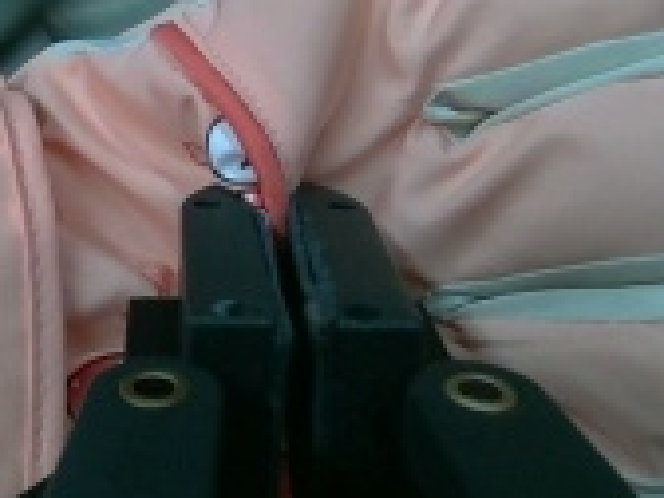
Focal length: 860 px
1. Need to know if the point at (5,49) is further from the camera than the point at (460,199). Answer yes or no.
yes
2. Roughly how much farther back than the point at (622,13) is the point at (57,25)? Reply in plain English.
My estimate is 11.9 cm.
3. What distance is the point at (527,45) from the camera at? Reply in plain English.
I'd say 11.0 cm.
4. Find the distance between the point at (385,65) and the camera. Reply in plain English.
Roughly 11.0 cm from the viewpoint.
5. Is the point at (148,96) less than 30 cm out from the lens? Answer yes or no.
yes
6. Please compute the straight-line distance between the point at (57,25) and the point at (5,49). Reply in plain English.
That's roughly 1.8 cm.
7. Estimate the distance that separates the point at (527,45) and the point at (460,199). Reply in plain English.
2.1 cm or so.
